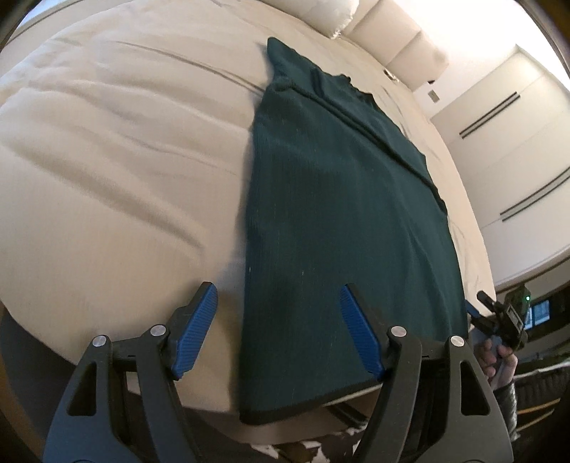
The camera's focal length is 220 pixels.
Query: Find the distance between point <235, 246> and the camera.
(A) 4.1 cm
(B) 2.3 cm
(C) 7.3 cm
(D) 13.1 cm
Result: D
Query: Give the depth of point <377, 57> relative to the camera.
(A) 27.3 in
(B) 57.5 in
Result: B
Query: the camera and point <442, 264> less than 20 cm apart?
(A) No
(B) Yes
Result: A
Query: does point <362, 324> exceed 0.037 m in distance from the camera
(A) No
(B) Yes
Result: B
